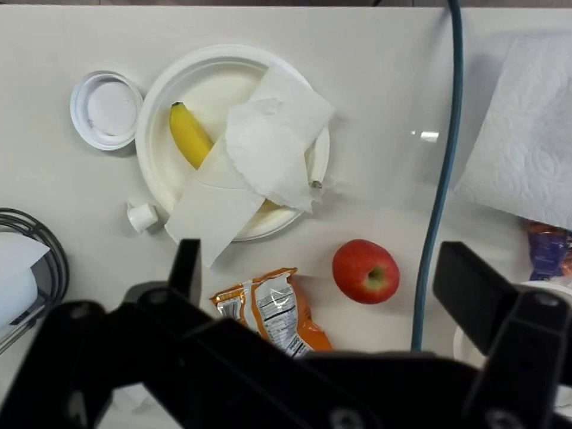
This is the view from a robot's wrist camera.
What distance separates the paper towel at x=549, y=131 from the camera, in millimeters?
403 mm
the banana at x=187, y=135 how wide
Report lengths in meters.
0.036 m
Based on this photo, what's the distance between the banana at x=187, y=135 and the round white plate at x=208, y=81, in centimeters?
6.9 cm
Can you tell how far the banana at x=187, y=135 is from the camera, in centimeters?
49.7 cm
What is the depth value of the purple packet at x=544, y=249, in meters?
0.480 m
